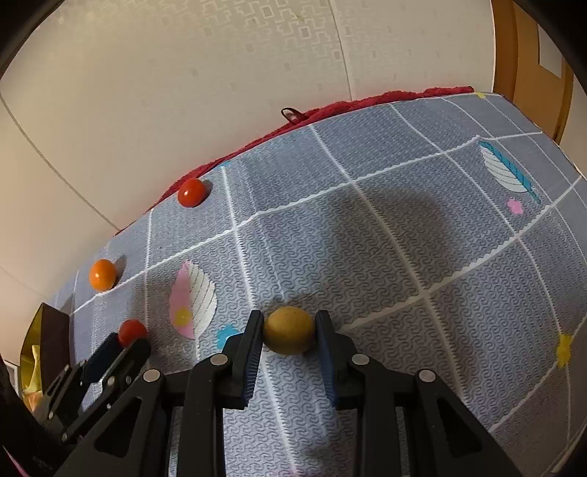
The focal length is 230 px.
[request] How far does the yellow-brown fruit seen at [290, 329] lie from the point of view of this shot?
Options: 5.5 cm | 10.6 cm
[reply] 10.6 cm
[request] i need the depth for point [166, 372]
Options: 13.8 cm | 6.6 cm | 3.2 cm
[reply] 13.8 cm
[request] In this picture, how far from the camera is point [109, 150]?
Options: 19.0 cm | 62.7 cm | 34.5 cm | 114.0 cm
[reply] 19.0 cm
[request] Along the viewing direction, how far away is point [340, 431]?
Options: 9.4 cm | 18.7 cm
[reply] 9.4 cm
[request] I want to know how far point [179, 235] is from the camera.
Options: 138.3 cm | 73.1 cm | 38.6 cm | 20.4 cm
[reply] 20.4 cm
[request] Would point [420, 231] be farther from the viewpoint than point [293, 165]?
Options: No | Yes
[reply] No
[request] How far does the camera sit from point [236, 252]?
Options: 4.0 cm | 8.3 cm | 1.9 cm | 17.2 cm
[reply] 17.2 cm
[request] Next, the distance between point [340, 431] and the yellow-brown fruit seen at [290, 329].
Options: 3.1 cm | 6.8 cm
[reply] 6.8 cm
